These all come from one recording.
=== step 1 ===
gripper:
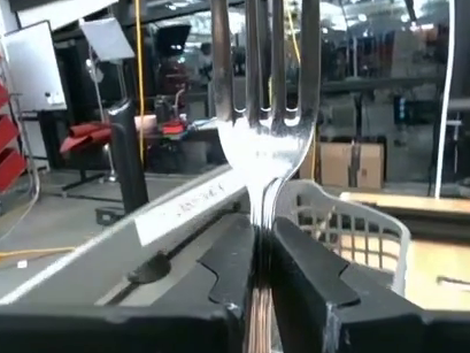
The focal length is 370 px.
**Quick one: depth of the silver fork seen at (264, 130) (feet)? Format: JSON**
{"result_ft": 0.3}

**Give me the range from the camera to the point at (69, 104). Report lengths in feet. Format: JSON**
{"result_ft": 11.9}

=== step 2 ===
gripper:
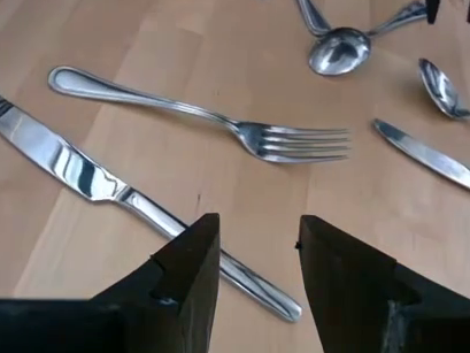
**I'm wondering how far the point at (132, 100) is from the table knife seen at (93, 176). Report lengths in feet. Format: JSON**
{"result_ft": 0.2}

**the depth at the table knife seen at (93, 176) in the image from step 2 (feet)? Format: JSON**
{"result_ft": 0.7}

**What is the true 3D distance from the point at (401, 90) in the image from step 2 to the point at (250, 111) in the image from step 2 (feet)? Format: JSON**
{"result_ft": 0.5}

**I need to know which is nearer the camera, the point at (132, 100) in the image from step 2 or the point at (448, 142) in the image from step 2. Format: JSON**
{"result": "point at (132, 100) in the image from step 2"}

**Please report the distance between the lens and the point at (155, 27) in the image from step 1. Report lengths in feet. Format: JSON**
{"result_ft": 11.7}

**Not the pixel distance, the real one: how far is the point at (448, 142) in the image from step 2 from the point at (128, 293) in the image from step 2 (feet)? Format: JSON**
{"result_ft": 1.0}

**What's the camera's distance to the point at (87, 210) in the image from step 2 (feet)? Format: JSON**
{"result_ft": 0.6}

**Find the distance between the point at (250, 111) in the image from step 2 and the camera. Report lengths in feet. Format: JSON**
{"result_ft": 0.8}

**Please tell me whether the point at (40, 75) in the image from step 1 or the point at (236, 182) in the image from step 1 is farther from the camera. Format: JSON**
{"result": "point at (40, 75) in the image from step 1"}

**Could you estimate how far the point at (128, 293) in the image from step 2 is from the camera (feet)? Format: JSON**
{"result_ft": 0.2}

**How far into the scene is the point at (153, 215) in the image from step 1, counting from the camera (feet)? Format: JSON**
{"result_ft": 0.5}

